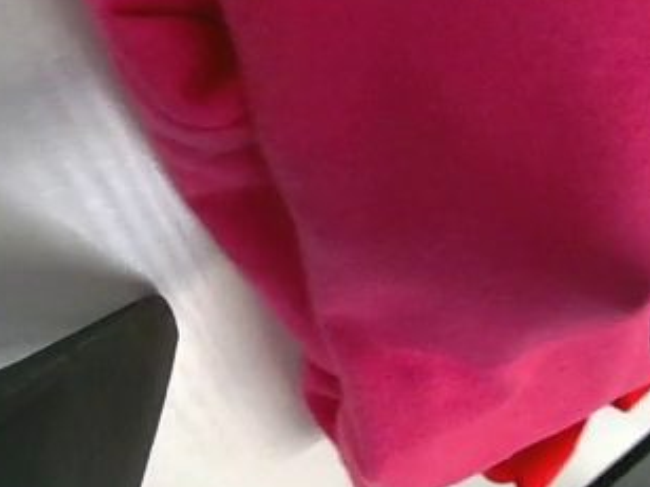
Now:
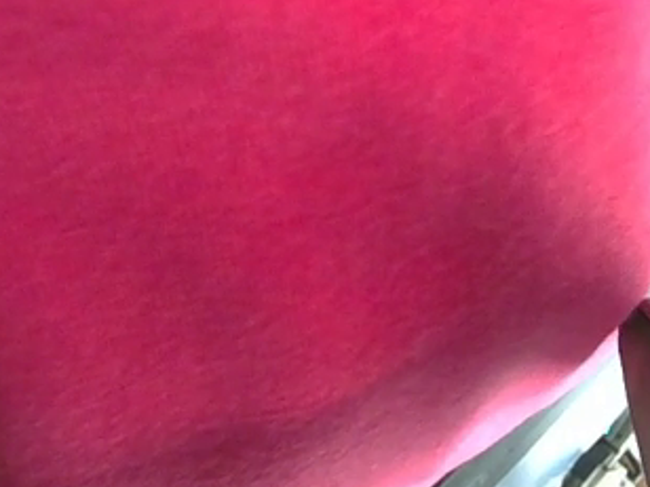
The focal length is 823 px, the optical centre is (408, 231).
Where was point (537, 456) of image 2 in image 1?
out of view
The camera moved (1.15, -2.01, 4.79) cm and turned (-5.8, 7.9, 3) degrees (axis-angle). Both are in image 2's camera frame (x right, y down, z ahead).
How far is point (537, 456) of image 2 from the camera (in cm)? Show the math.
Same point in image 1: out of view, so can't triangulate
Estimated depth ~ 69.1 cm
